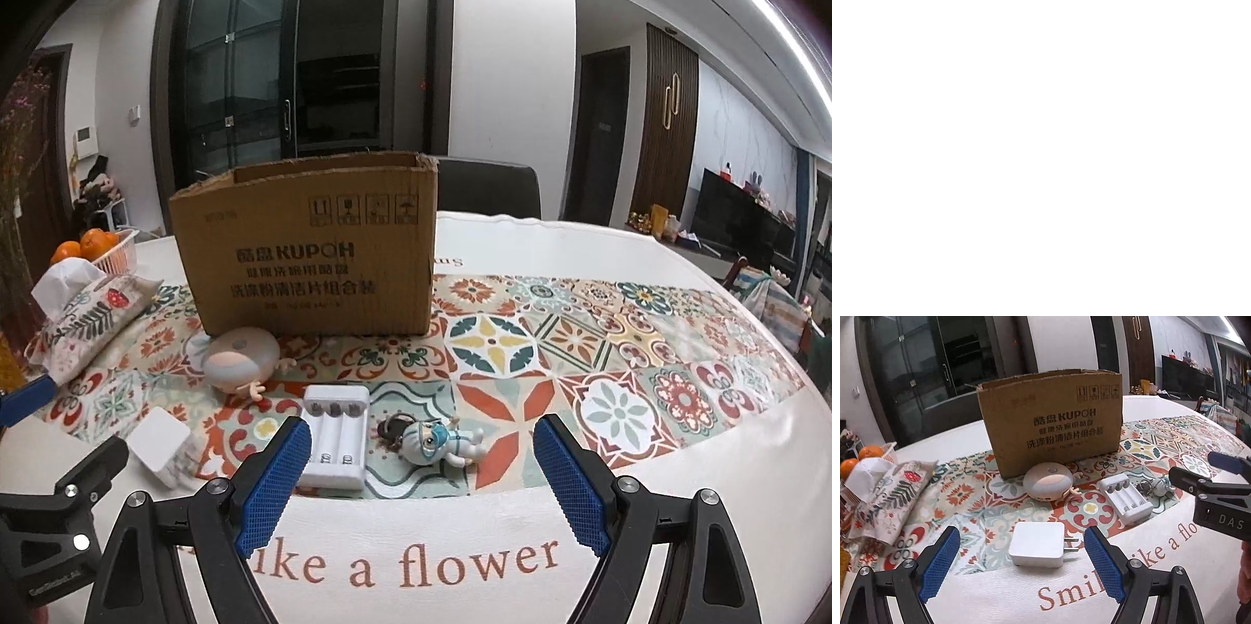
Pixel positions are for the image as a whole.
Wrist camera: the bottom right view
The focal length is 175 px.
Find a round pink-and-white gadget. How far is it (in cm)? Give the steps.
Position in the image: (1048, 481)
Endpoints: (1023, 481), (1073, 481)
Apparent span = 1073 − 1023 = 50 px
True span ≈ 6.8 cm
Depth = focal length × true span / apparent span = 175 × 6.8 / 50 = 23.8 cm
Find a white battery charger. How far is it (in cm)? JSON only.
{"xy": [1126, 498], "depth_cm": 20.2}
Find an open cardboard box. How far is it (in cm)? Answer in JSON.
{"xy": [1052, 421], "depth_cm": 24.3}
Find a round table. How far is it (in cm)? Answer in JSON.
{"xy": [1024, 614], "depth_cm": 12.6}
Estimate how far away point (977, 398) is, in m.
0.664
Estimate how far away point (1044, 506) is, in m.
0.232
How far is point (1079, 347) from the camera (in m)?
1.139
